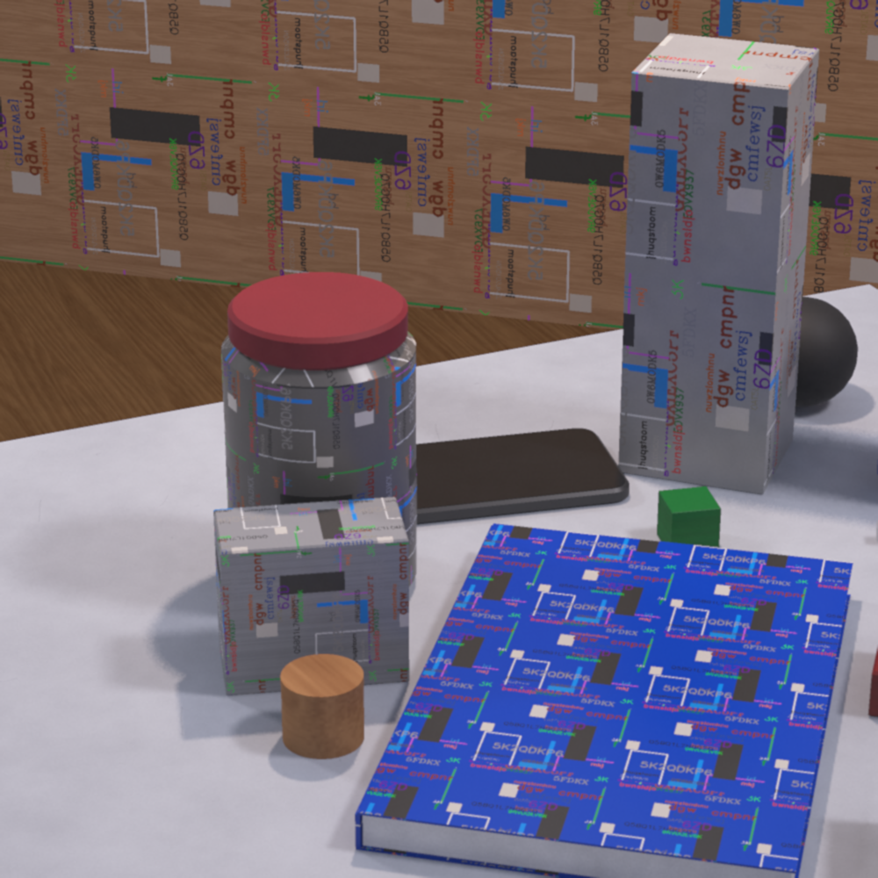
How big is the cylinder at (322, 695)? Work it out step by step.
Actual size ≈ 4.3 cm
Edge pixels: (321, 654), (324, 758)
Size in the image = √((324 − 321)² + (758 − 654)²) = 104 px
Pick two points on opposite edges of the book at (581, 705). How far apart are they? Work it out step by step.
Actual size ≈ 16.5 cm
Edge pixels: (414, 688), (825, 732)
Size in the image = √((825 − 414)² + (732 − 688)²) = 413 px
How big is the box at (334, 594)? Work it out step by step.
Actual size ≈ 7.8 cm
Edge pixels: (218, 602), (409, 589)
Size in the image = √((409 − 218)² + (602 − 589)²) = 191 px
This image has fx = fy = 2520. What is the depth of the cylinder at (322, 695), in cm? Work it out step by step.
Distance from the camera = focal length × actual size / size in the image = 2520 × 4.3 / 104 = 104.2 cm
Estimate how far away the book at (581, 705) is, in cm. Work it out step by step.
Distance from the camera = focal length × actual size / size in the image = 2520 × 16.5 / 413 = 100.7 cm
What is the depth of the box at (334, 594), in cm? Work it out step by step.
Distance from the camera = focal length × actual size / size in the image = 2520 × 7.8 / 191 = 102.9 cm
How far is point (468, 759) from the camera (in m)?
0.97
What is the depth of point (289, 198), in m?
3.84
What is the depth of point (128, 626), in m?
1.10
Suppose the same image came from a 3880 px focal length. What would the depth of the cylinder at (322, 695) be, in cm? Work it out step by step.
Distance from the camera = focal length × actual size / size in the image = 3880 × 4.3 / 104 = 160.4 cm
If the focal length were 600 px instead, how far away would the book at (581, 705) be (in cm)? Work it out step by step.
Distance from the camera = focal length × actual size / size in the image = 600 × 16.5 / 413 = 24.0 cm
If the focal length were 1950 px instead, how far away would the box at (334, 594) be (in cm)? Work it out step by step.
Distance from the camera = focal length × actual size / size in the image = 1950 × 7.8 / 191 = 79.6 cm
